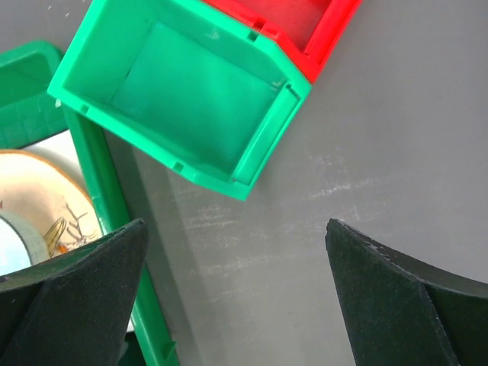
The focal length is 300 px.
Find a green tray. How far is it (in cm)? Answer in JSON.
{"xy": [175, 76], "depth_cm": 30.2}
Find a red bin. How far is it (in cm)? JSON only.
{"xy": [307, 28], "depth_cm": 28.6}
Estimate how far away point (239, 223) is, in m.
0.308
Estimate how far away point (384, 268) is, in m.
0.090
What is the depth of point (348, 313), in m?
0.119
